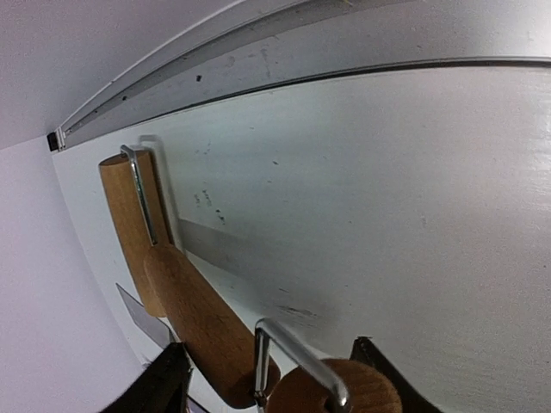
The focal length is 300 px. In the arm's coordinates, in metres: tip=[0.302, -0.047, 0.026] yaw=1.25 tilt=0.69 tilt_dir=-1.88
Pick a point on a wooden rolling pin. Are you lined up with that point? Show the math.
Wooden rolling pin: pixel (217, 337)
Spot straight below the gripper: (267, 357)
Gap right in the image ≈ -0.015 m
Gap up in the image ≈ 0.008 m
Image right, in the arm's axes = (cos(yaw), sin(yaw)) = (cos(1.25), sin(1.25)) = (0.315, 0.949)
Image up, in the arm's axes = (-sin(yaw), cos(yaw)) = (-0.949, 0.315)
Move = gap right × image right + gap up × image up = -0.015 × (0.315, 0.949) + 0.008 × (-0.949, 0.315) = (-0.012, -0.012) m
Target = tip + move = (0.302, -0.047) + (-0.012, -0.012) = (0.290, -0.059) m
Distance to move = √((-0.012)² + (-0.012)²) = 0.017 m
Lined up (within 0.02 m)? 0.017 < 0.02, so yes
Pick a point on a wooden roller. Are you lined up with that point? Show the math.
Wooden roller: pixel (297, 395)
Spot straight below the gripper: (267, 357)
Gap right in the image ≈ 0.022 m
Gap up in the image ≈ 0.021 m, after correcting for the viewing angle (in raw pixels, the point is below the landing spot)
Image right, in the arm's axes = (cos(yaw), sin(yaw)) = (cos(1.25), sin(1.25)) = (0.315, 0.949)
Image up, in the arm's axes = (-sin(yaw), cos(yaw)) = (-0.949, 0.315)
Move = gap right × image right + gap up × image up = 0.022 × (0.315, 0.949) + 0.021 × (-0.949, 0.315) = (-0.013, 0.027) m
Target = tip + move = (0.302, -0.047) + (-0.013, 0.027) = (0.289, -0.020) m
Distance to move = √((-0.013)² + 0.027²) = 0.030 m
Lined up (within 0.02 m)? 0.030 ≥ 0.02, so no
